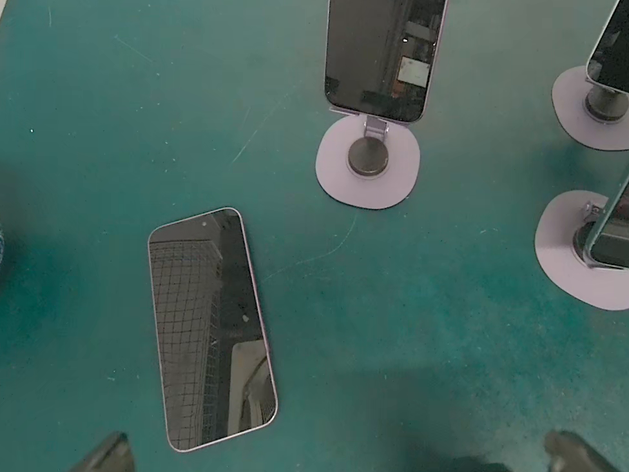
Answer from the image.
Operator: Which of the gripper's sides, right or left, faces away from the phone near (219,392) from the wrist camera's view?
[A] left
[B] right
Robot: B
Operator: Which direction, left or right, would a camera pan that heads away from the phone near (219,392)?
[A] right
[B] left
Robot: A
